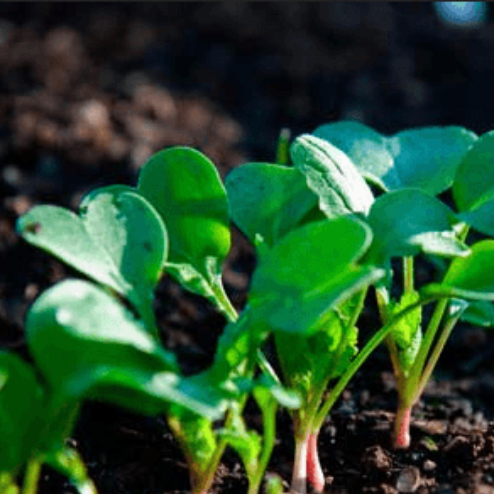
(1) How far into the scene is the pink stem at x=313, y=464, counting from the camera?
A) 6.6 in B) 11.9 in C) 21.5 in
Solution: B
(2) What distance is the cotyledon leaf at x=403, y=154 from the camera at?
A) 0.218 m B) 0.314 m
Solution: B
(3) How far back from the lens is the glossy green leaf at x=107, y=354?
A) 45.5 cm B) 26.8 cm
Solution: B
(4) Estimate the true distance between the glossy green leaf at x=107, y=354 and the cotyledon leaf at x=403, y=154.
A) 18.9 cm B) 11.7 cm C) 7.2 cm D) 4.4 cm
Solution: C
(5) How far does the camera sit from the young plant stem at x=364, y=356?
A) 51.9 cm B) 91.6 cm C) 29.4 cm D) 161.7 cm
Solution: C
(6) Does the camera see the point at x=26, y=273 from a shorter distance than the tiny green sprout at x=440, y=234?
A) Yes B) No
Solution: B
